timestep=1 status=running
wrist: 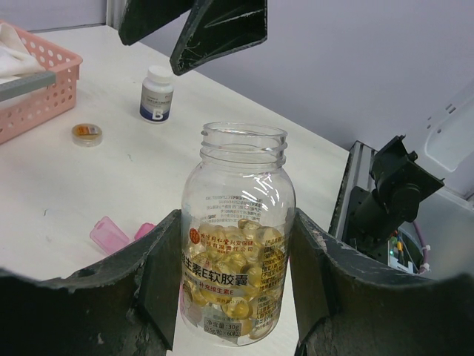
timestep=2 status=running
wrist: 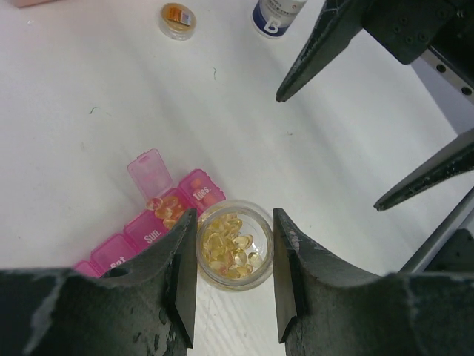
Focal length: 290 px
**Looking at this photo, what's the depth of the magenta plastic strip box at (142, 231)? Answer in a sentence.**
The magenta plastic strip box at (142, 231) lies at roughly 22.2 cm from the camera.

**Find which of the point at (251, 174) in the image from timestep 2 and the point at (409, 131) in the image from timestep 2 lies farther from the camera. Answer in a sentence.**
Of the point at (251, 174) in the image from timestep 2 and the point at (409, 131) in the image from timestep 2, the one farther from the camera is the point at (409, 131) in the image from timestep 2.

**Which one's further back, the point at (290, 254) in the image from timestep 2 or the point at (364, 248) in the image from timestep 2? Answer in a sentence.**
Of the two, the point at (290, 254) in the image from timestep 2 and the point at (364, 248) in the image from timestep 2, the farther is the point at (364, 248) in the image from timestep 2.

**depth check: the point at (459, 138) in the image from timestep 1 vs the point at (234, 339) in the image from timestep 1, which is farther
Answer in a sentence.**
Comparing the point at (459, 138) in the image from timestep 1 with the point at (234, 339) in the image from timestep 1, the object at greater depth is the point at (459, 138) in the image from timestep 1.

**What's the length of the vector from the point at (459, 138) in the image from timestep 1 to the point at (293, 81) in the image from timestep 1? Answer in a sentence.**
A straight line from the point at (459, 138) in the image from timestep 1 to the point at (293, 81) in the image from timestep 1 would be 43.9 cm long.

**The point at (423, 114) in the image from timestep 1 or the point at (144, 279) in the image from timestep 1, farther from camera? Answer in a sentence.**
Comparing the point at (423, 114) in the image from timestep 1 with the point at (144, 279) in the image from timestep 1, the object at greater depth is the point at (423, 114) in the image from timestep 1.

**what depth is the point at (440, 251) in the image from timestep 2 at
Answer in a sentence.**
The point at (440, 251) in the image from timestep 2 appears at a camera distance of 37.4 cm.

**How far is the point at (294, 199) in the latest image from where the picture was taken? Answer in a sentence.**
In camera coordinates, the point at (294, 199) in the latest image has a depth of 31.5 cm.

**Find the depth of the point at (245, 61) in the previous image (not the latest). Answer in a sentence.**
The distance from the camera to the point at (245, 61) in the previous image (not the latest) is 72.3 cm.

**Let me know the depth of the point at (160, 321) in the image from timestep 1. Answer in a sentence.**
In camera coordinates, the point at (160, 321) in the image from timestep 1 has a depth of 9.6 cm.

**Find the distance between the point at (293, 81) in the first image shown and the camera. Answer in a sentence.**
The point at (293, 81) in the first image shown is at a depth of 70.4 cm.

